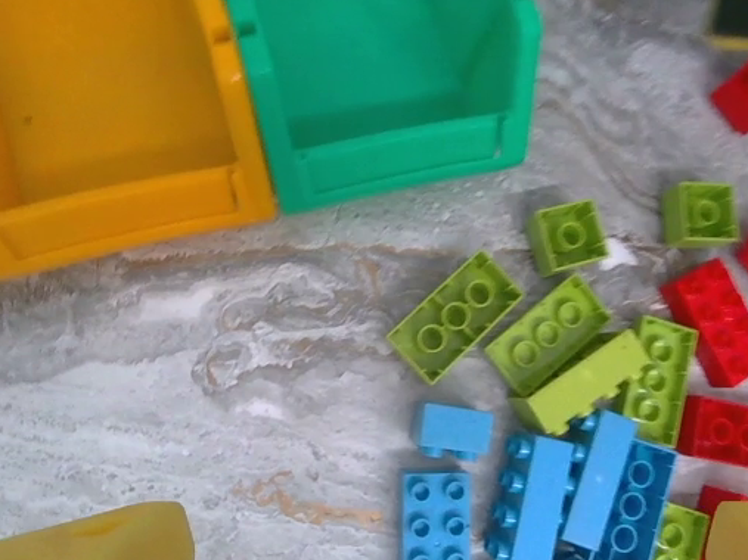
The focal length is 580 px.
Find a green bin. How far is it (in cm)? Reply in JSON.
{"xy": [388, 67], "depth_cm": 30.4}
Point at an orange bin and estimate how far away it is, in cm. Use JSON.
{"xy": [95, 111], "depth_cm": 27.3}
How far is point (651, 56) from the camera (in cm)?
33.8
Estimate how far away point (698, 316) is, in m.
0.304
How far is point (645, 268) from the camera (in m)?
0.322
